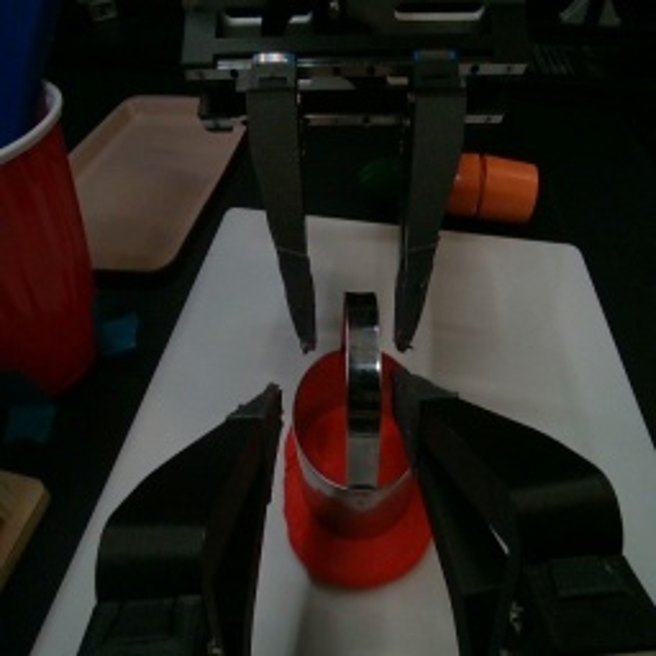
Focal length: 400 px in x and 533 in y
In terms of distance to the camera, which is greater: the spot at column 506, row 193 or the spot at column 421, row 47?
Answer: spot at column 506, row 193
Find the cutter. Give the pixel, then the depth in cm.
Answer: column 362, row 385, 12 centimetres
Which is farther away in this picture, the spot at column 78, row 114 or the spot at column 293, row 623?
Answer: spot at column 78, row 114
